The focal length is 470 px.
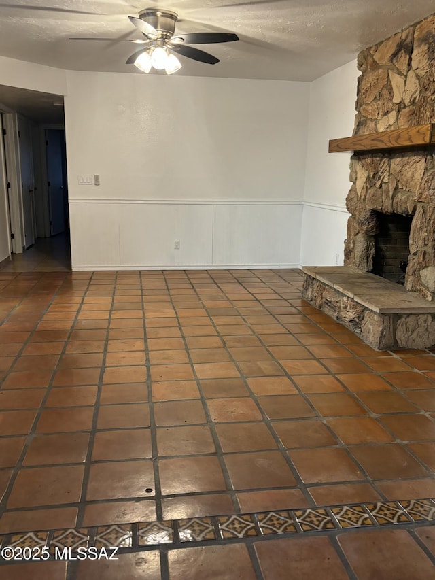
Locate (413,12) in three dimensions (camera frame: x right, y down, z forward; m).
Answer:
(1.35, -1.91, 3.22)

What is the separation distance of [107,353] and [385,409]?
1.77 meters

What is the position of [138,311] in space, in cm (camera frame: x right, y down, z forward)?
(-70, 19, 410)

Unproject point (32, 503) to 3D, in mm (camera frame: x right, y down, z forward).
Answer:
(-679, 785, 1714)

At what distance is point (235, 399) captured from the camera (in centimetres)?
253

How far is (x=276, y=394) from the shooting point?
2.60m

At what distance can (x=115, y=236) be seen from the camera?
570 cm

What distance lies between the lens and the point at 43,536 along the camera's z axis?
1565mm

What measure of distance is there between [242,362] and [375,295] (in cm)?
115

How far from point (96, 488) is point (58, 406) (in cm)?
73

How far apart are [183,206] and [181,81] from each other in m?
1.43

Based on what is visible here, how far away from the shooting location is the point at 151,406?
2.44 meters

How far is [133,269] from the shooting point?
5.81 m

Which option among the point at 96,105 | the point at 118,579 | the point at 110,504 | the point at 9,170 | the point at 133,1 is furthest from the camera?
the point at 9,170

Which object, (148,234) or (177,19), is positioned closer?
(177,19)

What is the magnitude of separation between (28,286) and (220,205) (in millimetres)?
2446

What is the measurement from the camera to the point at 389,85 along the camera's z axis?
3844mm

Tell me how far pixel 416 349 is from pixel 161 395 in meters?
1.87

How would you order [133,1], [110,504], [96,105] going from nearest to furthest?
[110,504], [133,1], [96,105]

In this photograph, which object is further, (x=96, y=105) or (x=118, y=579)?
(x=96, y=105)

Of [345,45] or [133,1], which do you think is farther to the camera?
[345,45]

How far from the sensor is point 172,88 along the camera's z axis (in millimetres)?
5438

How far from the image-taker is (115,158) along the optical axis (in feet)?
18.1
